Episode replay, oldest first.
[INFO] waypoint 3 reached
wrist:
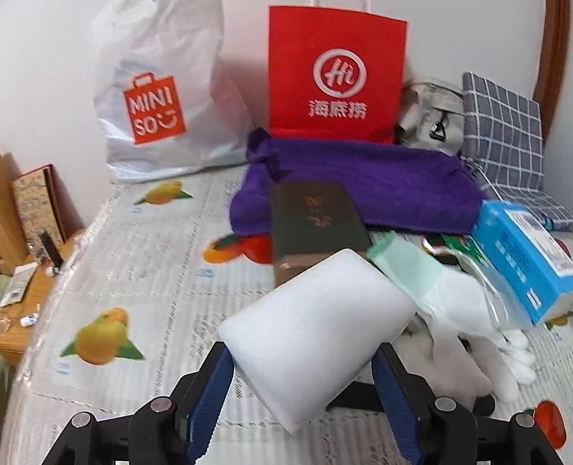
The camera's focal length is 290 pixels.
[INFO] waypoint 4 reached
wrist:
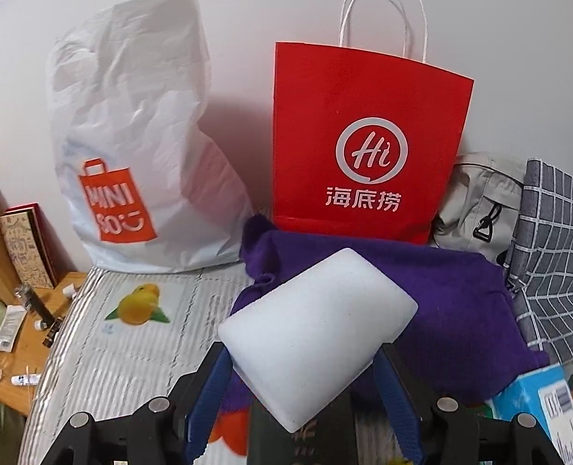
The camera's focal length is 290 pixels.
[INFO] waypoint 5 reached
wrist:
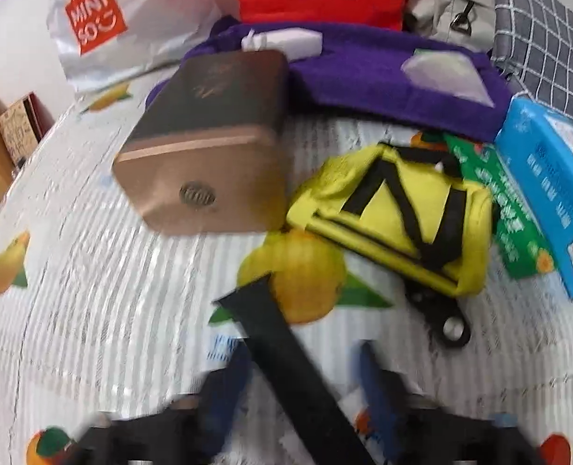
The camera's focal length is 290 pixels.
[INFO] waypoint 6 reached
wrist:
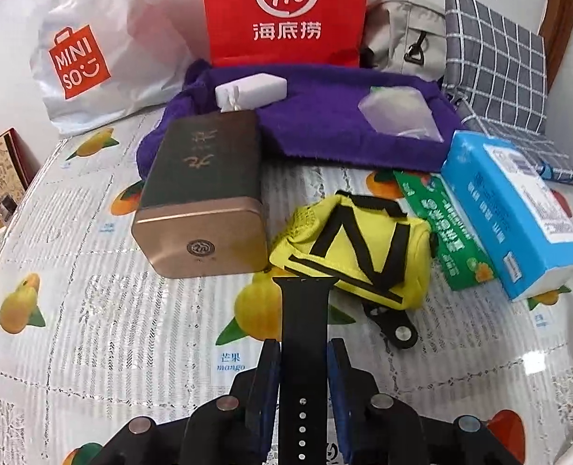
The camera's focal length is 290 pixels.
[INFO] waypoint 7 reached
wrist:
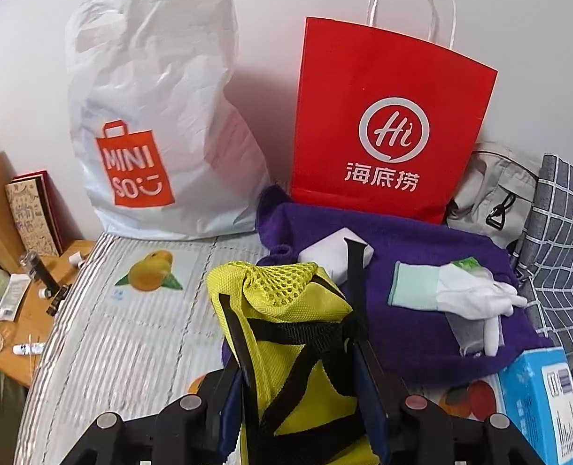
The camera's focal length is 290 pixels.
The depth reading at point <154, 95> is 216 mm.
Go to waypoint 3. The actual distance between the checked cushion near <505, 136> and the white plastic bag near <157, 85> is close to 595 mm.
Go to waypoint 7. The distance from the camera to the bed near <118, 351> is 246 mm.
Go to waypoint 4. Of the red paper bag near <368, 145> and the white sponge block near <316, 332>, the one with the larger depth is the red paper bag.
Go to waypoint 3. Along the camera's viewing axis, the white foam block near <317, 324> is 102 mm out.
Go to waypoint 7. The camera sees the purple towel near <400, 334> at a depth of 280 mm.
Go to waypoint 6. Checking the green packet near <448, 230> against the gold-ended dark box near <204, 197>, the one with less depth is the gold-ended dark box.
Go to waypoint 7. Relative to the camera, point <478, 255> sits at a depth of 361 mm.
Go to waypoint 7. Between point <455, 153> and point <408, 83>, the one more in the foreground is point <408, 83>.
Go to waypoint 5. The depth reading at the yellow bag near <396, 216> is 135 mm.
